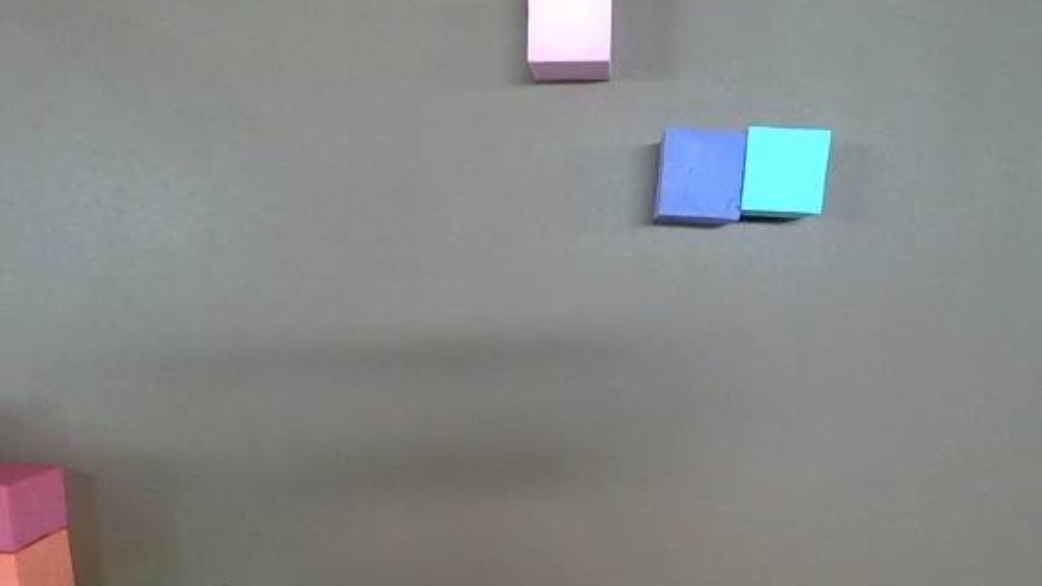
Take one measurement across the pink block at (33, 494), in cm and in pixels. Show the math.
Physical span ≈ 6.7 cm
Endpoints: (33, 465), (33, 541)
Span in pixels = 541 - 465 = 76 px
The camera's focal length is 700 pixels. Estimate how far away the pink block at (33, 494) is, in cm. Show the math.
Depth = focal length · physical span / span in pixels = 700 · 6.7 / 76 = 61.7 cm
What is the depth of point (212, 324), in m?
0.608
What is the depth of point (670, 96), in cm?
55.1
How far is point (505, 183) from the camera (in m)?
0.571
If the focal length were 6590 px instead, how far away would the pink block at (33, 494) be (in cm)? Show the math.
Depth = focal length · physical span / span in pixels = 6590 · 6.7 / 76 = 581.0 cm
